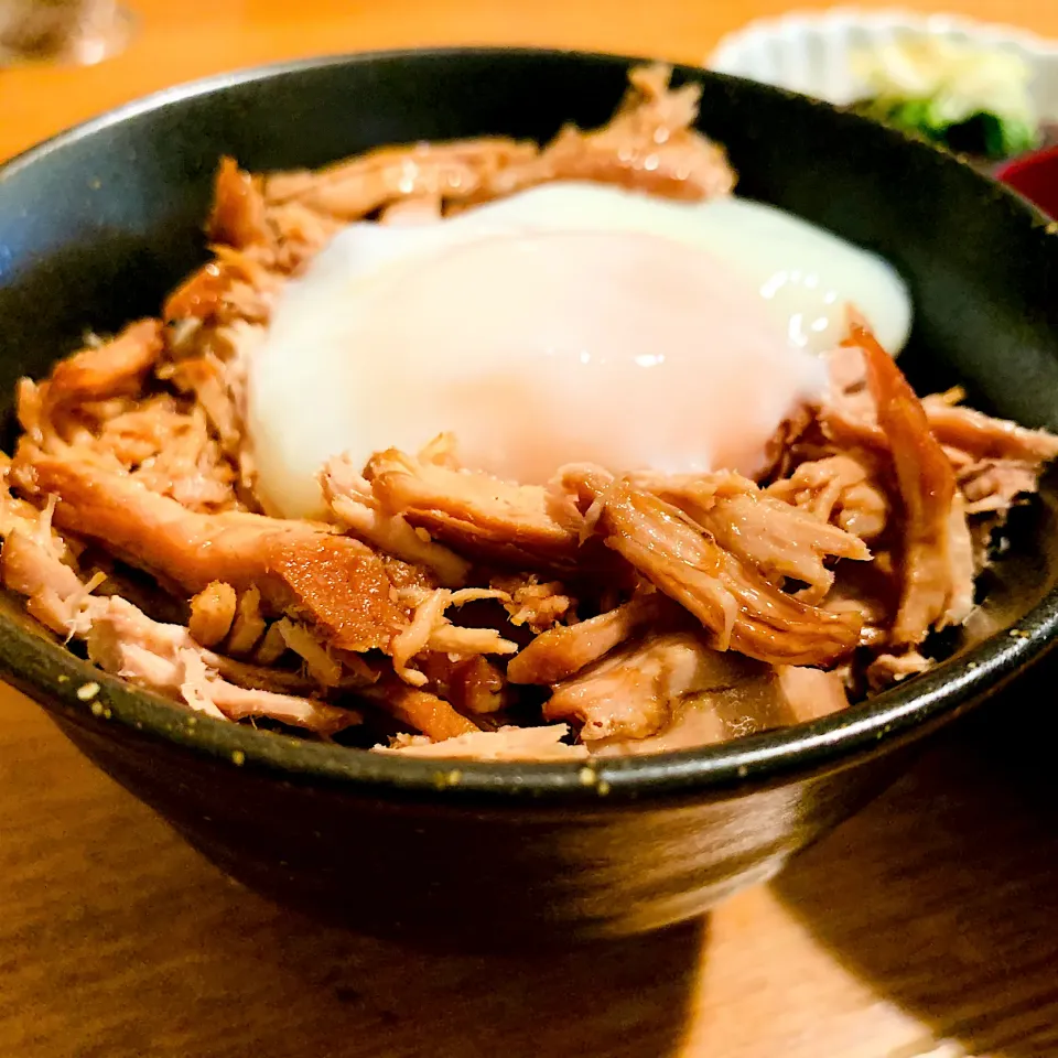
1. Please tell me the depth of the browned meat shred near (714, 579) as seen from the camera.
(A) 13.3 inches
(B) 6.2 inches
(B)
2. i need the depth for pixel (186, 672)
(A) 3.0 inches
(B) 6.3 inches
(B)
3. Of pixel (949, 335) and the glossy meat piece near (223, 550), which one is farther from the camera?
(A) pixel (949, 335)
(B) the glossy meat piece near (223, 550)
(A)
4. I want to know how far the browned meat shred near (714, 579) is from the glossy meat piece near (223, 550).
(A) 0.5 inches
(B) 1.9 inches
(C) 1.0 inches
(B)
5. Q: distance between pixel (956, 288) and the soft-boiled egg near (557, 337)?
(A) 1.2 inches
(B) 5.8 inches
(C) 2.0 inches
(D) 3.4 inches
(C)
